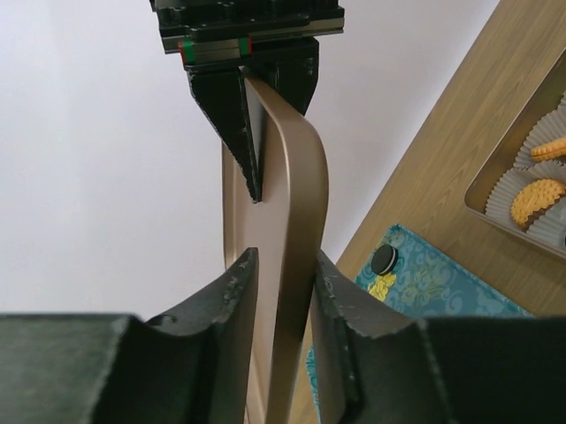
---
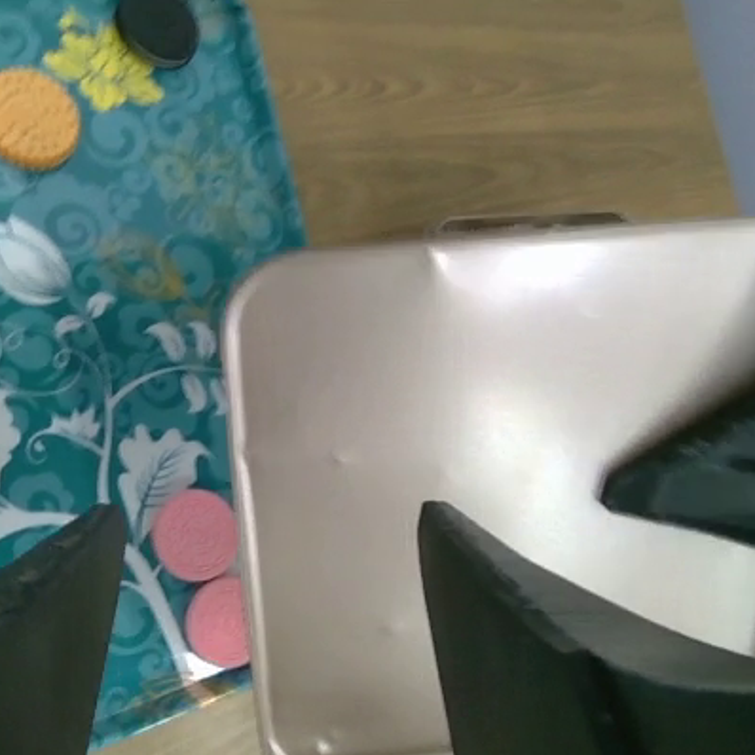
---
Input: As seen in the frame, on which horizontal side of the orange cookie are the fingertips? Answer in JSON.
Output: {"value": "right"}
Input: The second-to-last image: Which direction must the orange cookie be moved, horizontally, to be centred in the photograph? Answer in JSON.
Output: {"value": "left"}
